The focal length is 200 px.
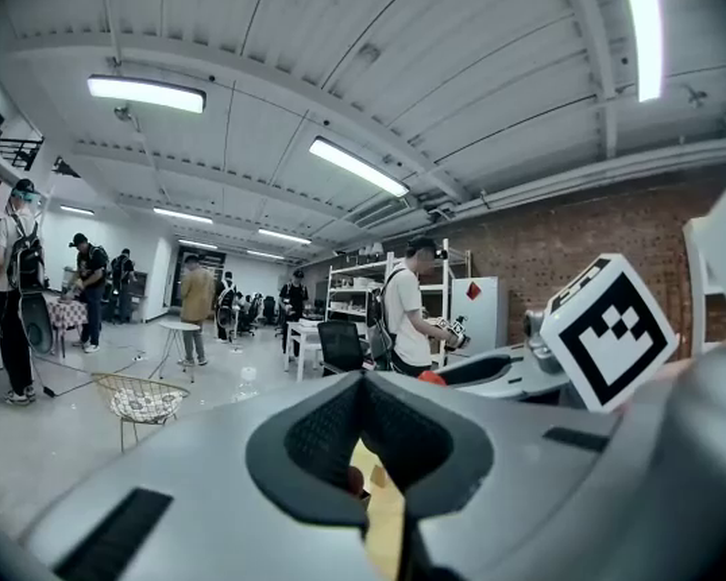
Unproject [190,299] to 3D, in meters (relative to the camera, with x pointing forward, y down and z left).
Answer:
(2.300, 0.178, 2.362)

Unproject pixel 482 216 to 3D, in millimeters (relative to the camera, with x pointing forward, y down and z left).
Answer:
(2569, -1034, -1721)

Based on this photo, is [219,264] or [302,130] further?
[219,264]

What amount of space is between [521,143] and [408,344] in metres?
2.341

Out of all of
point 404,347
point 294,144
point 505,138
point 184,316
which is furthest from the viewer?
point 184,316

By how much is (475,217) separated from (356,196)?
6.152ft

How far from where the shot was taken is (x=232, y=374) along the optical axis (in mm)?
2452

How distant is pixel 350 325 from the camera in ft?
6.732

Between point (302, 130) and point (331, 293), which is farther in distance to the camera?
point (331, 293)

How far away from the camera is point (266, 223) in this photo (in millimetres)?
4441

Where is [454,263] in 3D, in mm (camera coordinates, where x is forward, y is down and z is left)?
(2766, -372, -1306)

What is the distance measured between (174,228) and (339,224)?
479.8 cm

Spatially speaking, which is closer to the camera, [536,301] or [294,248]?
[536,301]

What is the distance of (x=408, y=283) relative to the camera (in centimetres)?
122.0

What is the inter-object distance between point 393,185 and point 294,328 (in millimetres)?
2264

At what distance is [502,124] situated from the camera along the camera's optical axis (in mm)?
1360

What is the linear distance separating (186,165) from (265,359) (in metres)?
3.403

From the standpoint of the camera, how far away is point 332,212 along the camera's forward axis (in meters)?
3.483

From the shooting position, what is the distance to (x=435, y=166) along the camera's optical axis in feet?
6.791

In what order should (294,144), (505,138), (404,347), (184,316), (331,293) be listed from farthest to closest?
(331,293) > (184,316) > (294,144) > (505,138) > (404,347)

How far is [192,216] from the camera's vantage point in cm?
308.7

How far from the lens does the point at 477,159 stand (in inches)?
76.31

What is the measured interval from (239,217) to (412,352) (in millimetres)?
4800
